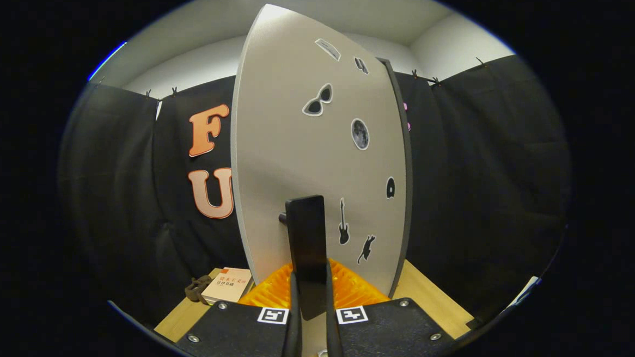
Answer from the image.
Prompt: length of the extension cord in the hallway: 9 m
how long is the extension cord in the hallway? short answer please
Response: 9 m

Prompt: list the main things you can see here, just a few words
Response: grey panel with stickers, black curtains, wall letters, book, orange cloth

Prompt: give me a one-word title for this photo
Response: stickers

Prompt: How far do you reckon the spot at <220, 231> is from the book at <226, 285> (inches)? A rough figure will do. Format: JSON
Response: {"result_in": 13}

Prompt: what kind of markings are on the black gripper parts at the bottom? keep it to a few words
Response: black and white square tags

